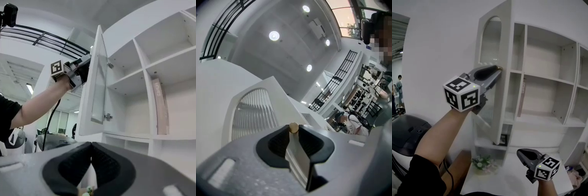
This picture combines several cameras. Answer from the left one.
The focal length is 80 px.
(1) Along the viewing direction, how far away is the point at (51,45)?
Solution: 177.6 cm
(2) Checking: how far is the point at (113,104) from the point at (51,45)?
Solution: 249.0 cm
(3) The point at (124,72) — depth?
Solution: 78.0 cm
(4) Need the closer of the point at (46,50) and the point at (113,104) to the camera.
Solution: the point at (113,104)
